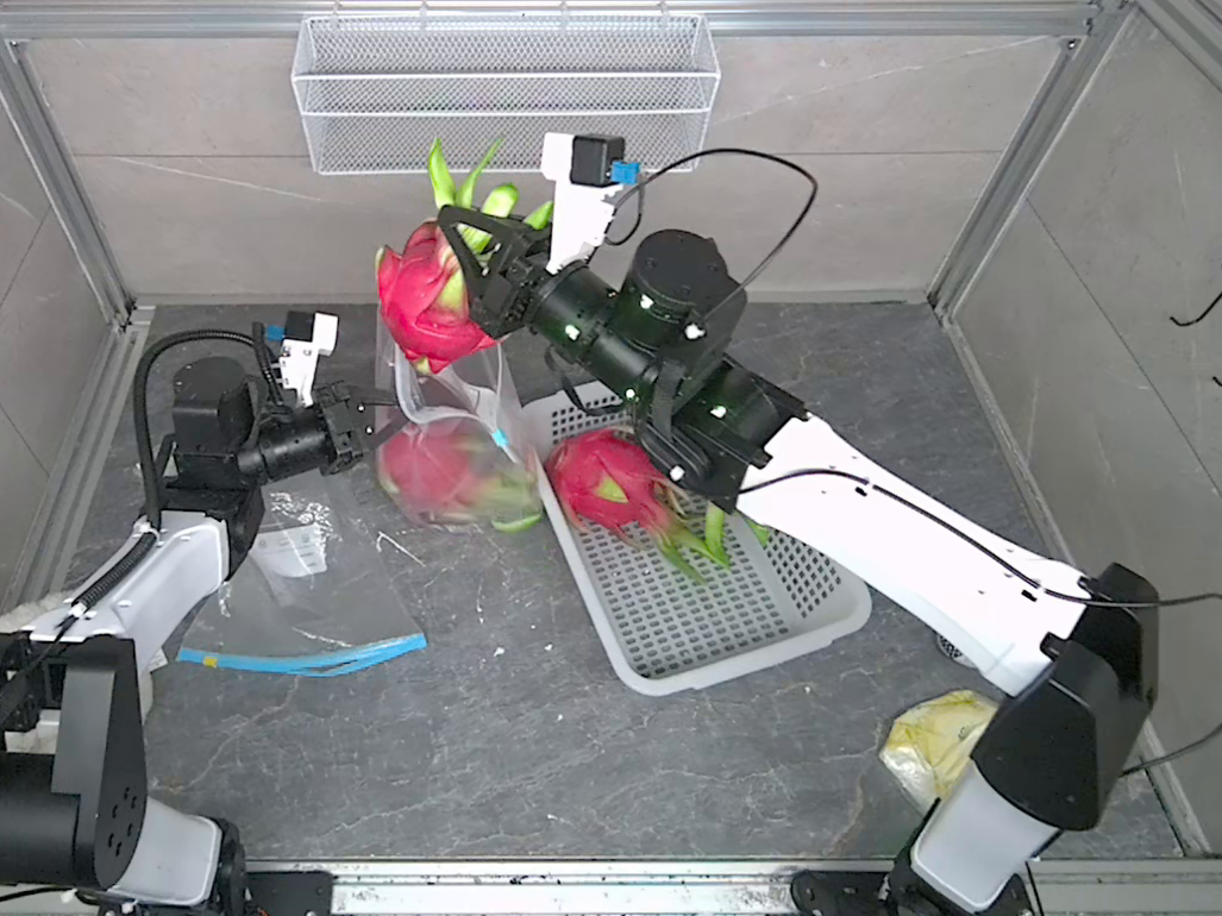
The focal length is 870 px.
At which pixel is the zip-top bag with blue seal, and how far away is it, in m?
(311, 596), 0.943 m
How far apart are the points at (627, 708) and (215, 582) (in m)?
0.45
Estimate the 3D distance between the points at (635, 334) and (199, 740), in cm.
62.4
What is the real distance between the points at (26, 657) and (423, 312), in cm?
34.1
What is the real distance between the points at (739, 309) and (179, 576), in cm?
39.7
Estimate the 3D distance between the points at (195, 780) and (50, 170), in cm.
72.6
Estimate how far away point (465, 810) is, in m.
0.81
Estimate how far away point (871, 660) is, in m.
0.90
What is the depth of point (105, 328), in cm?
127.1
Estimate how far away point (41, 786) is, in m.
0.45
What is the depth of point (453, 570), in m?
0.97
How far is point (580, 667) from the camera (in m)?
0.89
